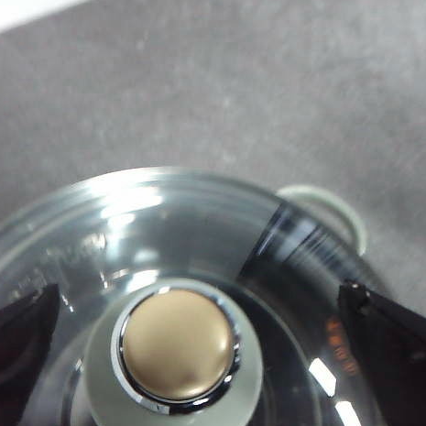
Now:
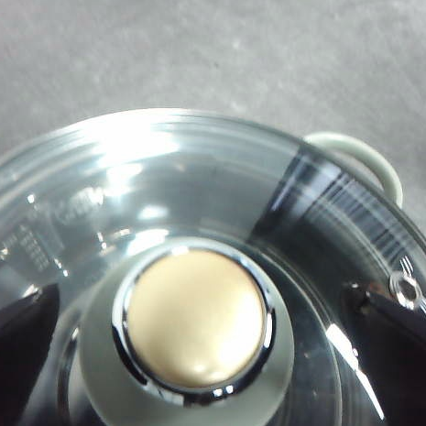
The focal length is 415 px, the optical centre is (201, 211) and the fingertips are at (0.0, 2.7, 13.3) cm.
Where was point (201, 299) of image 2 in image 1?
[182, 330]
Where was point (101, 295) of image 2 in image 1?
[101, 327]
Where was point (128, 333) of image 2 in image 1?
[124, 356]
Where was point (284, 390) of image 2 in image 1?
[252, 406]
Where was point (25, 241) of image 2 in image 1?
[37, 282]
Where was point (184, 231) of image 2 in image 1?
[175, 272]
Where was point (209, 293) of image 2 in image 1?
[188, 325]
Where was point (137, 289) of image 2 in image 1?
[131, 321]
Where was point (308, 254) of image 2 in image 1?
[291, 295]
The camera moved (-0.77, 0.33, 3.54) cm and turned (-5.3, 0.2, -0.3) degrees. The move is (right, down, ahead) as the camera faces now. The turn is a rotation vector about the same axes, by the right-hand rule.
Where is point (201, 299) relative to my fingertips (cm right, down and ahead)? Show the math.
Same point in image 1: (182, 330)
Lens distortion: small
With the camera's turn undone = (182, 330) rotated by (5.3, -0.2, 0.3) degrees = (180, 289)
Shift in x = 180 − 201 = -21 px
Pixels from centre = 180 − 201 = -21 px
Depth = (focal length × move right − pixels from centre × move ahead) / shift = (415 × (-0.77) − (-21) × 3.54) / (-21) = (-319.55 − (-74.34)) / (-21) = -245.21 / (-21) = 11.7 cm
Right of the camera = (x − centre x) × depth / focal length = (201 − 201) × 11.7 / 415 = 0.0 cm
Down from the camera = (y − centre y) × depth / focal length = (299 − 211) × 11.7 / 415 = 2.5 cm
Offset = (right, down, depth) − fingertips = (0.0, 2.5, 11.7) − (0.0, 2.7, 13.3) = (0.0, -0.2, -1.6) cm
Between the fingers? yes
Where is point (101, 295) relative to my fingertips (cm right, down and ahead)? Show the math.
Same point in image 1: (101, 327)
Lens distortion: small
With the camera's turn undone = (101, 327) rotated by (5.3, -0.2, 0.3) degrees = (101, 286)
Shift in y = 286 − 295 = -9 px, too small to triangulate
Depth ≈ 14.2 cm
Right of the camera = (x − centre x) × depth / focal length = (101 − 201) × 14.2 / 415 = -3.4 cm
Down from the camera = (y − centre y) × depth / focal length = (295 − 211) × 14.2 / 415 = 2.9 cm
Offset = (right, down, depth) − fingertips = (-3.4, 2.9, 14.2) − (0.0, 2.7, 13.3) = (-3.4, 0.2, 0.9) cm
Between the fingers? maybe
